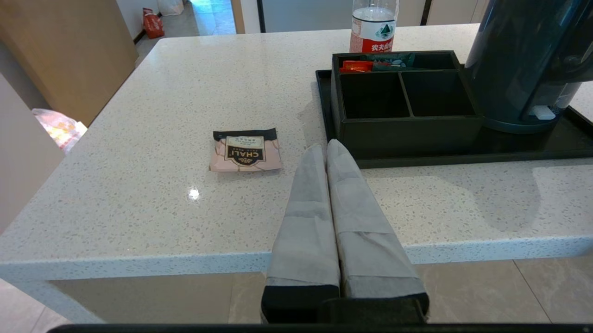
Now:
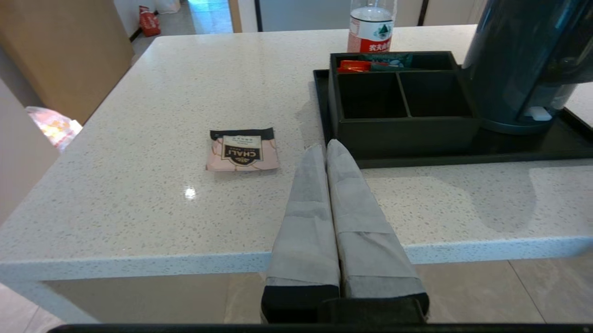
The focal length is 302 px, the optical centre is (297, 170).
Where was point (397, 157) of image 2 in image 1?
[400, 156]
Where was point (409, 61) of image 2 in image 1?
[412, 60]
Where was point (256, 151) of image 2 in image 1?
[259, 151]
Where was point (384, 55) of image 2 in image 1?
[386, 55]
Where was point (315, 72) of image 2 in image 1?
[317, 72]
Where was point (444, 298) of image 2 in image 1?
[447, 297]
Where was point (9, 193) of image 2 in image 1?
[16, 194]
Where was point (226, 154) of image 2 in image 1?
[229, 155]
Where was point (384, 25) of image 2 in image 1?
[386, 25]
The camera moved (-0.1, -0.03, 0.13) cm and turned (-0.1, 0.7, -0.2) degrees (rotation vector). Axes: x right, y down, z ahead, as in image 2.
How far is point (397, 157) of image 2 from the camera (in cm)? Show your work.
Same point in image 1: (400, 156)
Lens distortion: small
With the camera's turn undone = (400, 156) rotated by (0.1, -0.7, 0.2) degrees = (396, 156)
Disparity in x = 396 - 397 = -1 px, too small to triangulate
Depth by eye: about 37.3 cm
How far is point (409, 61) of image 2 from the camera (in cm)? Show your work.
Same point in image 1: (412, 60)
Lens distortion: small
With the camera's turn undone = (412, 60) rotated by (0.1, -0.7, 0.2) degrees = (408, 60)
Disparity in x = 408 - 409 = -1 px, too small to triangulate
Depth by eye: about 40.1 cm
